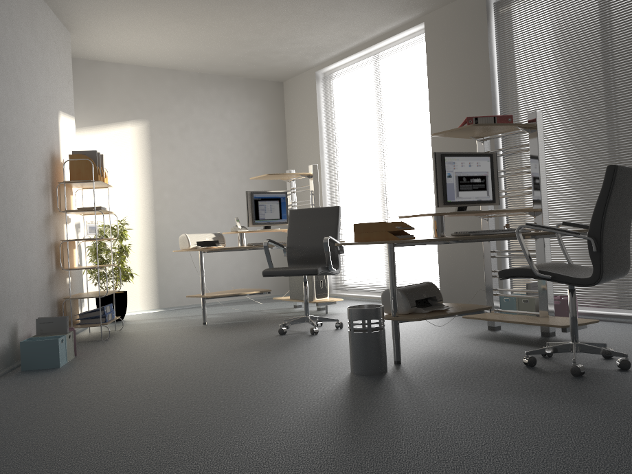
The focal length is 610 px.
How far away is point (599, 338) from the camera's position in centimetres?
404

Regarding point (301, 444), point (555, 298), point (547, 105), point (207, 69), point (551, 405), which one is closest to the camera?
point (301, 444)

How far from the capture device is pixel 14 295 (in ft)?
14.1

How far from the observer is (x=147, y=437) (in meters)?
2.48

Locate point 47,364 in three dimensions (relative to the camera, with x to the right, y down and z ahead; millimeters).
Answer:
(-1796, 853, 4110)

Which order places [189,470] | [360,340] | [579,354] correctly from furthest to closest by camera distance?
[579,354] > [360,340] > [189,470]

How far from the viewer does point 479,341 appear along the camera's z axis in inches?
165

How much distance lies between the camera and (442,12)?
601 centimetres

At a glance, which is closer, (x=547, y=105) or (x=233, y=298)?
(x=547, y=105)

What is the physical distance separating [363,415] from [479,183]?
218cm

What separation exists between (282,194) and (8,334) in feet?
10.4

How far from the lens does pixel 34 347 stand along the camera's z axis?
13.5 feet

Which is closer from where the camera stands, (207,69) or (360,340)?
(360,340)

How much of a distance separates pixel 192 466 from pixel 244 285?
5995 millimetres

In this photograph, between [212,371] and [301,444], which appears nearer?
[301,444]

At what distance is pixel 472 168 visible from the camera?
4.20 metres

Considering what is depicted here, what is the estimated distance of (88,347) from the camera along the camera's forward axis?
4.90 metres

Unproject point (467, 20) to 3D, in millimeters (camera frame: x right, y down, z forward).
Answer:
(1438, -2051, 5748)

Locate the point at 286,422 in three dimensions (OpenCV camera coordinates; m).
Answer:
(-0.13, 0.78, 2.58)

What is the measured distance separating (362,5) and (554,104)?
6.76 feet

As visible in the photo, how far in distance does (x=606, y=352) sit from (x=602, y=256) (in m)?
0.57

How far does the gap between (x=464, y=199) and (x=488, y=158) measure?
1.18 feet

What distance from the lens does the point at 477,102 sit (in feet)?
18.7
